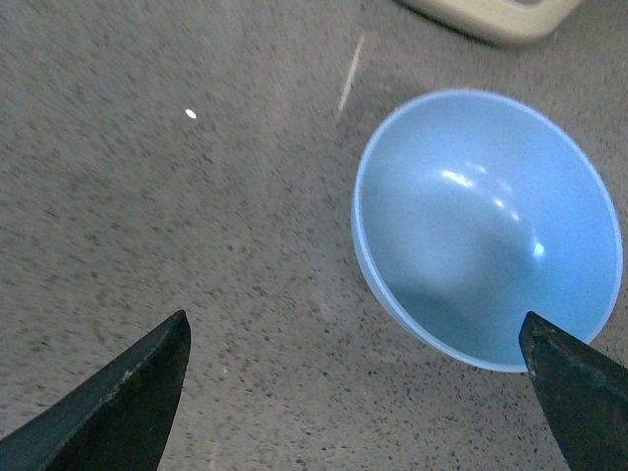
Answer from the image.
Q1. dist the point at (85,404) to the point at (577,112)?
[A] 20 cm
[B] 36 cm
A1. B

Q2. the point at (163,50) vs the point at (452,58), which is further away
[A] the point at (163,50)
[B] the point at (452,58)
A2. B

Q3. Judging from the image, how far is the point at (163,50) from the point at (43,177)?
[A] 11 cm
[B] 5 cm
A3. A

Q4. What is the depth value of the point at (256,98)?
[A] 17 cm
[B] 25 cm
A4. B

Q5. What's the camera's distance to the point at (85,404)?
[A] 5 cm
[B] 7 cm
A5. B

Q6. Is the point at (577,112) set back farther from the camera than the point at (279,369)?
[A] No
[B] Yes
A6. B

